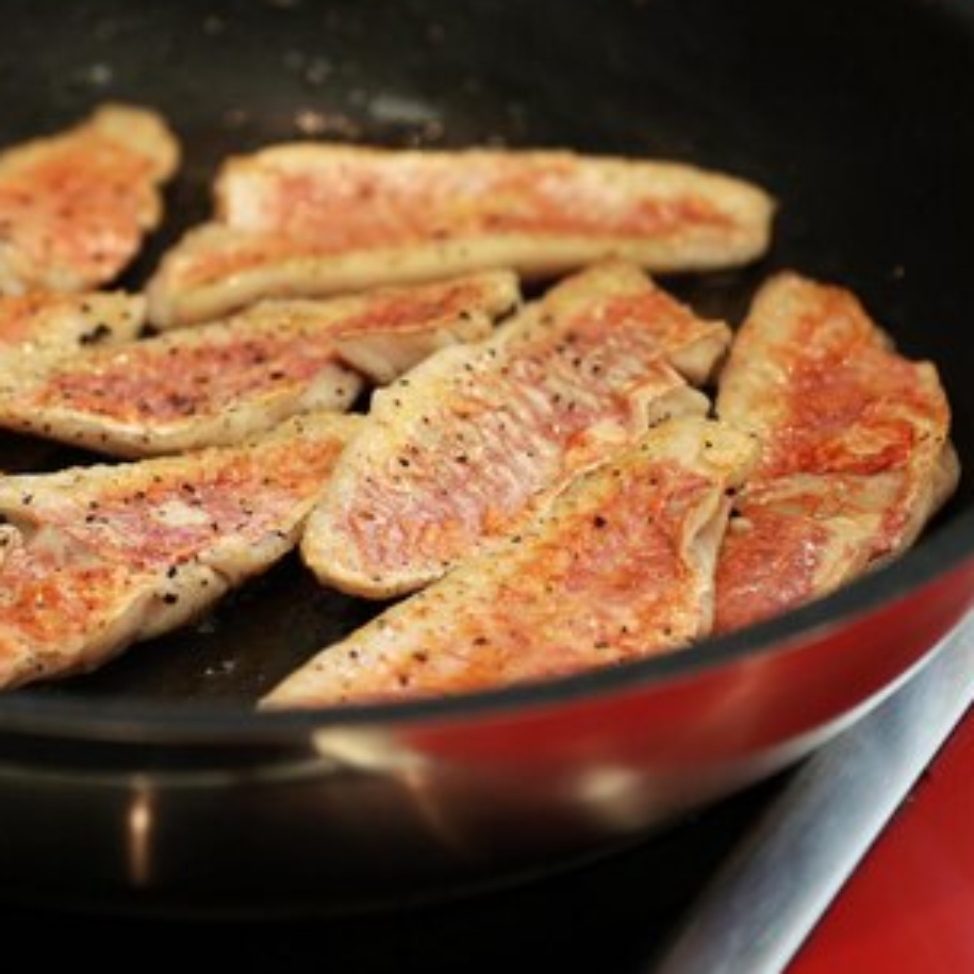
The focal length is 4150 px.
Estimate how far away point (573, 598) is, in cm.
57.8
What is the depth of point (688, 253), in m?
0.67
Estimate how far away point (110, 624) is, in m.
0.58
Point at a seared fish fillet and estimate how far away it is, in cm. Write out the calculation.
Location: (442, 221)
Edge pixels: (167, 253), (768, 202)
Apparent span = √((768 − 167)² + (253 − 202)²) = 603 px
True span ≈ 9.8 cm
Distance = focal length × true span / apparent span = 4150 × 9.8 / 603 = 67.4 cm
